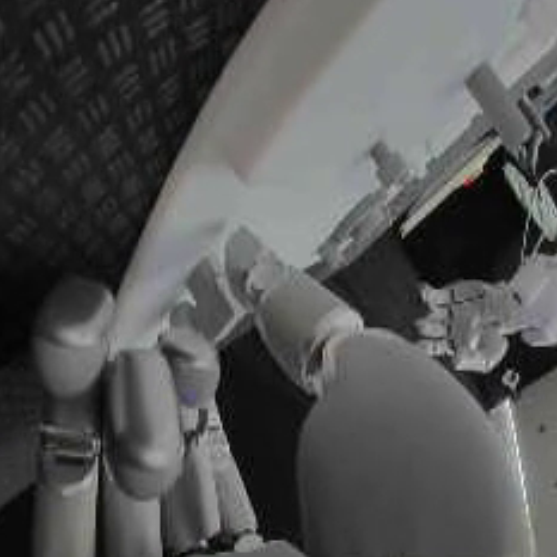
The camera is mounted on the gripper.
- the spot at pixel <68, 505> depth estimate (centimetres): 6.1
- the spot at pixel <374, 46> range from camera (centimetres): 7.0
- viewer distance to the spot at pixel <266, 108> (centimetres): 7.3
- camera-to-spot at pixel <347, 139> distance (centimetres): 10.4
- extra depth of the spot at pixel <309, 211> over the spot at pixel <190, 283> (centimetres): 5.8
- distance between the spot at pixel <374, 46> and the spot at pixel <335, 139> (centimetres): 3.0
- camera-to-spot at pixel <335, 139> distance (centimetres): 9.8
